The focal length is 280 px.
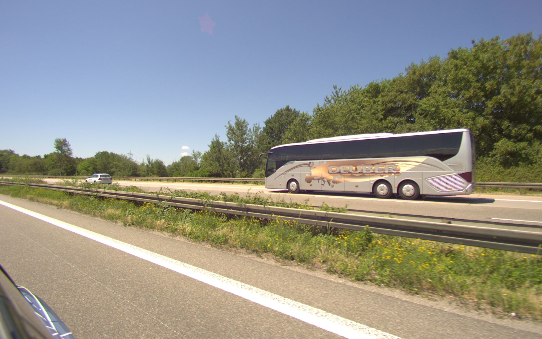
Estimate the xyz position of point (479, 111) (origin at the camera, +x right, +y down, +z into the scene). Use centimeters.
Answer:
(1776, -465, 2352)

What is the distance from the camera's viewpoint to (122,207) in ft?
32.7

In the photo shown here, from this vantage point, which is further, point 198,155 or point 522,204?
point 198,155

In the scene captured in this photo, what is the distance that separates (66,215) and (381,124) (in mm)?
29105

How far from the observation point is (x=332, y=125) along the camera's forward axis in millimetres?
31437

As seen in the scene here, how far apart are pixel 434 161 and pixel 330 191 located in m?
6.02

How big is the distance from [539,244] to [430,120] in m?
25.3

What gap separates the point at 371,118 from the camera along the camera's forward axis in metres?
29.8

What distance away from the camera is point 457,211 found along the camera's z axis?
10.8 metres

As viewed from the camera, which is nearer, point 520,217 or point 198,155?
point 520,217

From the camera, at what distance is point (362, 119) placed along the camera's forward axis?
30.7 meters

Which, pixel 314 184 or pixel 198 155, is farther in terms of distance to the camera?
pixel 198 155

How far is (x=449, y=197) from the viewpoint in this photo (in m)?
13.7

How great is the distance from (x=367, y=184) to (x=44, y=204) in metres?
16.8

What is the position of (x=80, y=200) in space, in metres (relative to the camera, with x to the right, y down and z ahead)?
(-8.80, 1.46, 13.32)

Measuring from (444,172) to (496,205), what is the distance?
2.42 metres

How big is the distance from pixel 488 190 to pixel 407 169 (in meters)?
3.48

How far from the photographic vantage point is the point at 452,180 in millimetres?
13657

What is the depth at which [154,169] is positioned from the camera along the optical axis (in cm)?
5640

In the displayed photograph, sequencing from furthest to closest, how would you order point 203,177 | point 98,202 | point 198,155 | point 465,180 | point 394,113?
point 198,155
point 203,177
point 394,113
point 465,180
point 98,202

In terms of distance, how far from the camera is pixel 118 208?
33.8ft

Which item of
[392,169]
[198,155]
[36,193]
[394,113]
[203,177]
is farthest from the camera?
[198,155]

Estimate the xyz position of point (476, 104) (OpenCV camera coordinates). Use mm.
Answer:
(19710, -5865, 26454)
